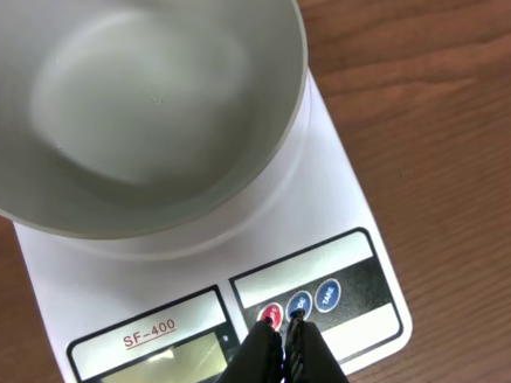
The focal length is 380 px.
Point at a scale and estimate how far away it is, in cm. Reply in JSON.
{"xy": [152, 299], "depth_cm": 16.4}
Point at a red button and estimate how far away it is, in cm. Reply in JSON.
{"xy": [273, 311], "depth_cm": 17.1}
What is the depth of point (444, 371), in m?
0.19
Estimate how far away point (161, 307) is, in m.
0.16
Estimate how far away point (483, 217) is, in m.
0.21
